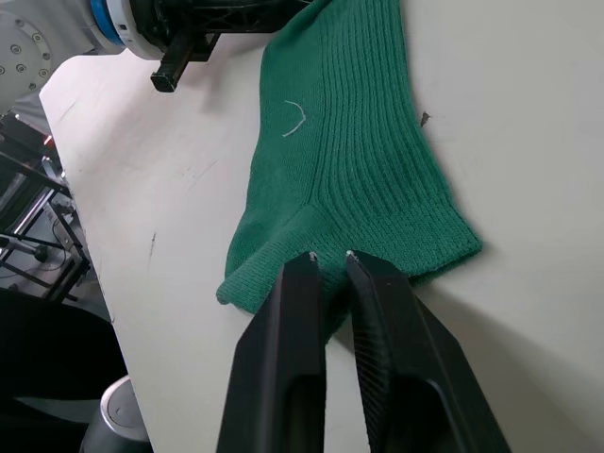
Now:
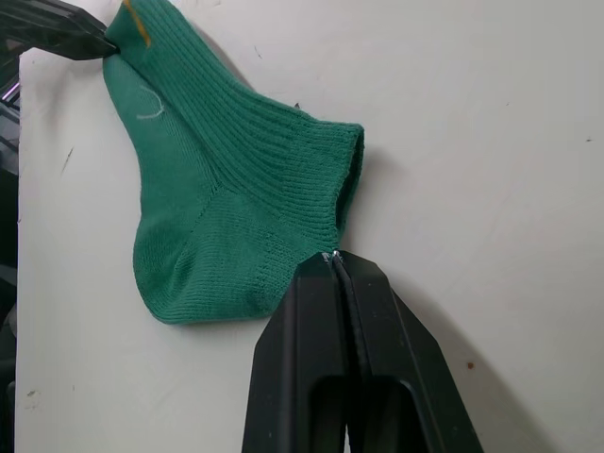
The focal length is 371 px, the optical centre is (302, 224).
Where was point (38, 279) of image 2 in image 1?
[156, 378]
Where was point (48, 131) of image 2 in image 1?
[118, 226]
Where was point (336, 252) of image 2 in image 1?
on the gripper
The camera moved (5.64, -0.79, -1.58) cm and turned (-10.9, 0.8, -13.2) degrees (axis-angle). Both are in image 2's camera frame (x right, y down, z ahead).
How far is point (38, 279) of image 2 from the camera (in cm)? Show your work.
Same point in image 1: (156, 378)
Lens distortion: small
Corrected for the turn = (156, 378) rotated by (10.9, -0.8, 13.2) degrees = (135, 266)
Shift in x = 135 - 38 = 97 px
Pixels from centre = 135 - 302 = -167 px
Depth = (focal length * move right - pixels from centre * move ahead) / shift = (371 * 5.64 - (-167) * (-1.58)) / 97 = (2092.44 - 263.86) / 97 = 1828.58 / 97 = 18.9 cm
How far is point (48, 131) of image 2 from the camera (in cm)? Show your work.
Same point in image 1: (118, 226)
Lens distortion: small
Corrected for the turn = (118, 226) rotated by (10.9, -0.8, 13.2) degrees = (119, 110)
Shift in x = 119 - 48 = 71 px
Pixels from centre = 119 - 302 = -183 px
Depth = (focal length * move right - pixels from centre * move ahead) / shift = (371 * 5.64 - (-183) * (-1.58)) / 71 = (2092.44 - 289.14) / 71 = 1803.3 / 71 = 25.4 cm
